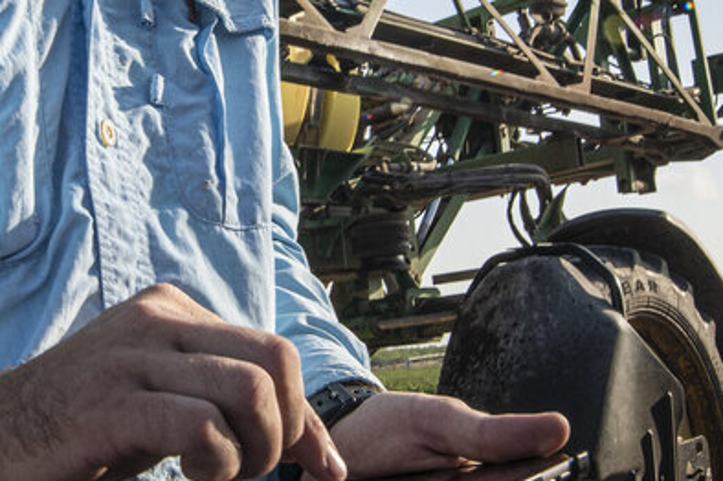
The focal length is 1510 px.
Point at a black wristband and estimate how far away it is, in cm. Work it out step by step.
Location: (329, 415)
Edges: (279, 480), (355, 382)
Size in pixels = √((355 - 279)² + (480 - 382)²) = 124 px
True size ≈ 5.9 cm
Distance = focal length · true size / size in pixels = 1510 · 5.9 / 124 = 71.8 cm
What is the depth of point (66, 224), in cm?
64.6
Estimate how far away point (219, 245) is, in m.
0.712
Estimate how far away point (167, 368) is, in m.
0.512
